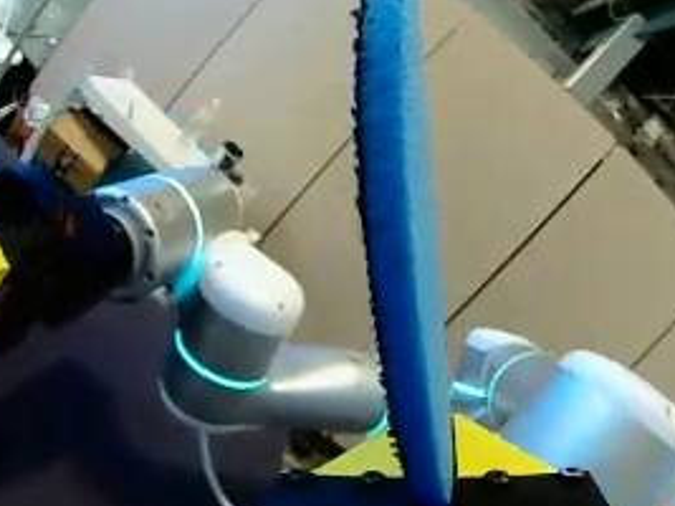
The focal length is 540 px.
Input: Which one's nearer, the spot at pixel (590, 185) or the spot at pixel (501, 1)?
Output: the spot at pixel (590, 185)
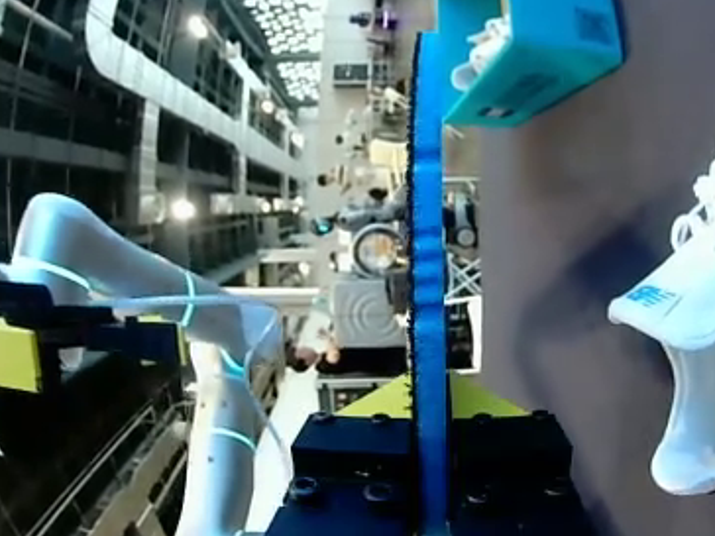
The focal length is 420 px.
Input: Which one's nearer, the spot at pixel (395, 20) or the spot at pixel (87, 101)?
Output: the spot at pixel (87, 101)
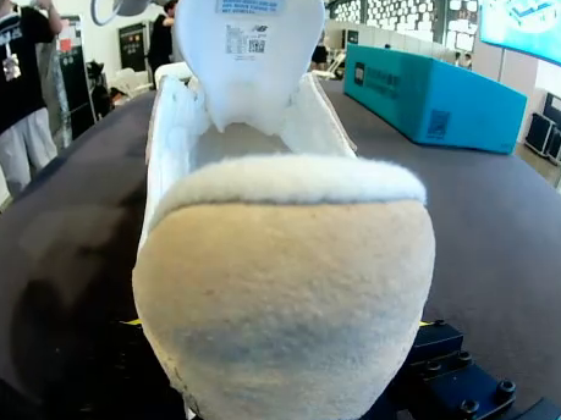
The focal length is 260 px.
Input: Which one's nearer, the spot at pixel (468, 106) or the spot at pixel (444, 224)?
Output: the spot at pixel (444, 224)
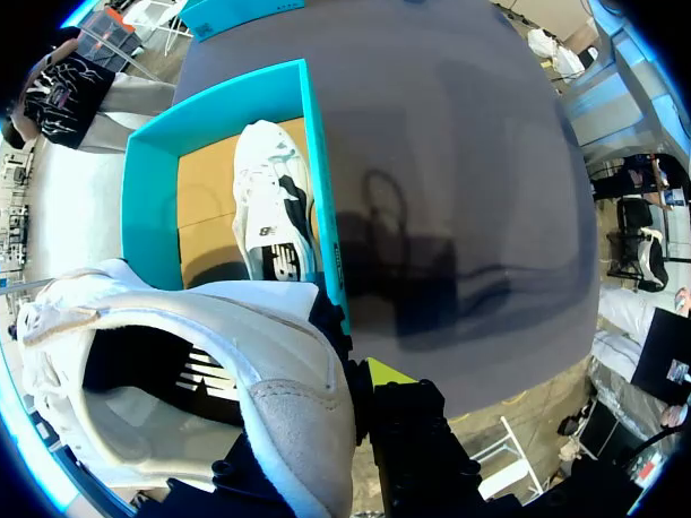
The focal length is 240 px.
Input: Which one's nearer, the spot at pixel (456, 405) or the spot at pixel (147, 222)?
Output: the spot at pixel (147, 222)
